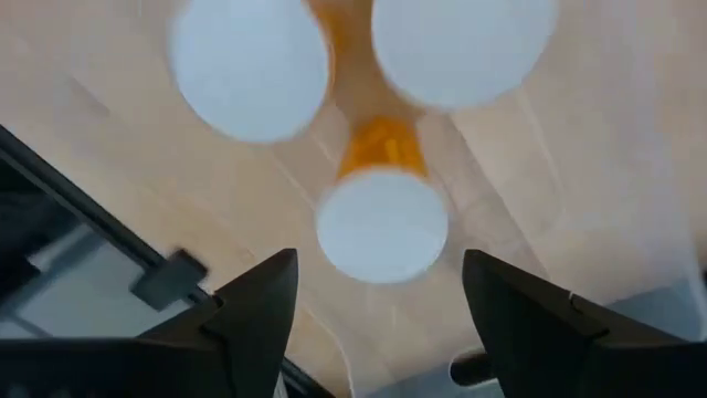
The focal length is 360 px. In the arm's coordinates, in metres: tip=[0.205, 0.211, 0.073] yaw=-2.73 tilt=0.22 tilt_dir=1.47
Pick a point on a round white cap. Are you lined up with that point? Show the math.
Round white cap: at (457, 48)
Where the gripper would land: (387, 239)
Error right in the image ~ 0.015 m
Error up in the image ~ 0.059 m
Image right, in the arm's axes = (cos(yaw), sin(yaw)) = (cos(-2.73), sin(-2.73)) = (-0.916, -0.400)
Image up, in the arm's axes = (-sin(yaw), cos(yaw)) = (0.400, -0.916)
Move = error right * image right + error up * image up = 0.015 * (-0.916, -0.400) + 0.059 * (0.400, -0.916) = (0.010, -0.060) m
New position = tip + move = (0.205, 0.211) + (0.010, -0.060) = (0.215, 0.151) m
Length of the move = sqrt(0.010**2 + (-0.060)**2) = 0.061 m
Lined up (within 0.02 m)? 0.061 >= 0.02, so no
